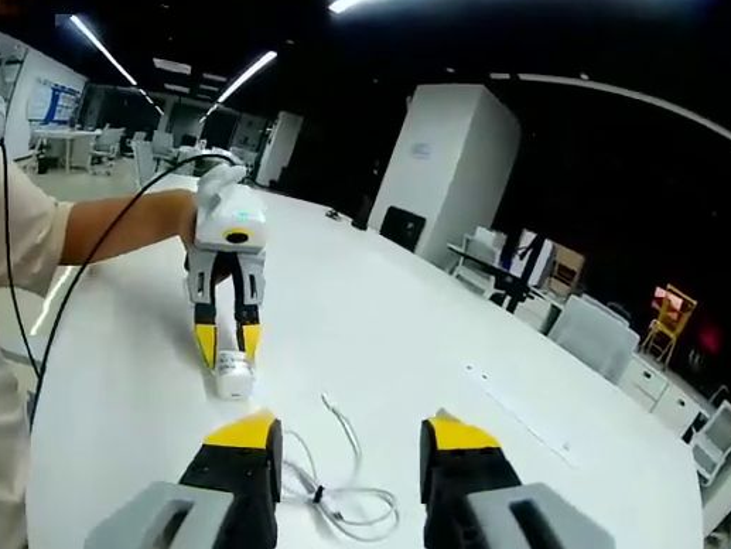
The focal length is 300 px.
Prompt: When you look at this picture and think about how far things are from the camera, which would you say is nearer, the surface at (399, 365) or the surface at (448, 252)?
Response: surface at (399, 365)

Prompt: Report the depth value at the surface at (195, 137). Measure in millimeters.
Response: 4893

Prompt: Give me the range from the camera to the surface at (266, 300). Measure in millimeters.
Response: 474

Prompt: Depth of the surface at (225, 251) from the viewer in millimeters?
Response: 299

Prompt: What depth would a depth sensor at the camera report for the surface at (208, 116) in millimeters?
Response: 4620

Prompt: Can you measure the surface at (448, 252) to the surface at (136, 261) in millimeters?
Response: 3054

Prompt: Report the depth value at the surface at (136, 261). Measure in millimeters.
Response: 404

